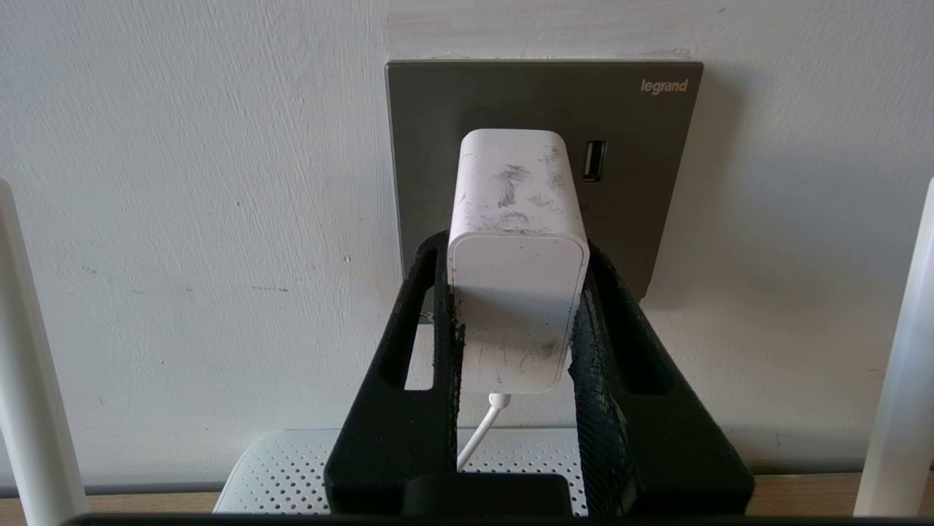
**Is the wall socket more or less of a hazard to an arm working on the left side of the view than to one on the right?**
Less

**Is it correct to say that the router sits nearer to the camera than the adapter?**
No

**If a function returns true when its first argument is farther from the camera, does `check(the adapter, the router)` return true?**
No

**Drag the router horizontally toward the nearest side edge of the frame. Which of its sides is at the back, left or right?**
Right

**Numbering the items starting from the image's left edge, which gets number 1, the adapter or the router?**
The router

